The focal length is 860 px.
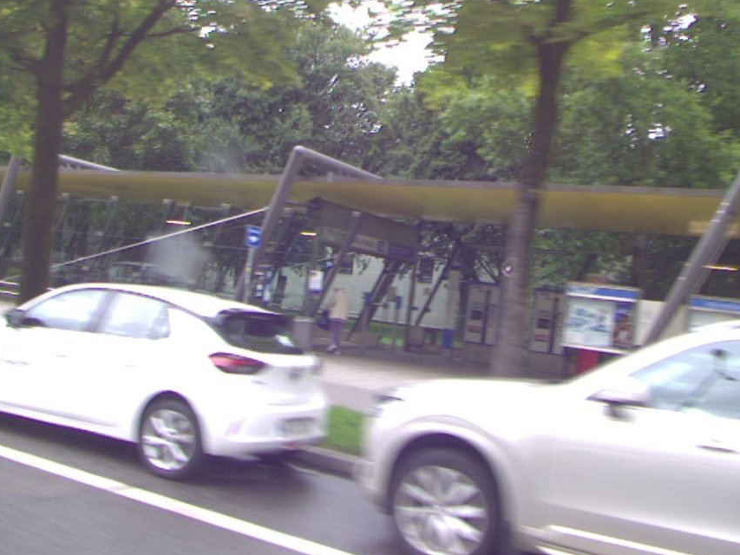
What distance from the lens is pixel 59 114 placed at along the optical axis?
1182 centimetres

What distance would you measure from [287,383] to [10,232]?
19.3 m

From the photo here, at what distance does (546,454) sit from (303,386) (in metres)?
2.89

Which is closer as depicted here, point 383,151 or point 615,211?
point 615,211

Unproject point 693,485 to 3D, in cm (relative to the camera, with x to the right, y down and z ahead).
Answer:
(169, 105, 448)

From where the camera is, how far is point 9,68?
11.3m

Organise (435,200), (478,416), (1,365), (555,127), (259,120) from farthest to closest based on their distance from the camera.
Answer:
(259,120) > (435,200) > (555,127) > (1,365) > (478,416)

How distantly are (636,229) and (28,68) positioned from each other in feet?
43.6

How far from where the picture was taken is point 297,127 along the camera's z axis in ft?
135

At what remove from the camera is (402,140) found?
41463 millimetres

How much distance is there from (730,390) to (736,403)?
0.07 m

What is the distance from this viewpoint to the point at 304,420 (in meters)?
7.23

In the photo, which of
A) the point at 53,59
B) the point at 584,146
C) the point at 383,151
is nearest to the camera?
the point at 53,59

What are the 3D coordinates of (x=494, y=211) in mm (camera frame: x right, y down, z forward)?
(2719, -1407, 18946)

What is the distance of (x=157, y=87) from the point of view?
585 inches

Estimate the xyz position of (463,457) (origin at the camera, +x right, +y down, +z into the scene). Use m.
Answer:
(0.57, 1.06, 5.21)

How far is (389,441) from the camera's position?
213 inches

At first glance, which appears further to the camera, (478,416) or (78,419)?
(78,419)

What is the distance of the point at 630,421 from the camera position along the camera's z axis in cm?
474

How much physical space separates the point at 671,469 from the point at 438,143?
104 ft

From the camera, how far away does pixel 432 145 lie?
35903 millimetres

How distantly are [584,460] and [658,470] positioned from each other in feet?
1.34

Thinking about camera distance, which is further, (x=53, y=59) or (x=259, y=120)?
(x=259, y=120)
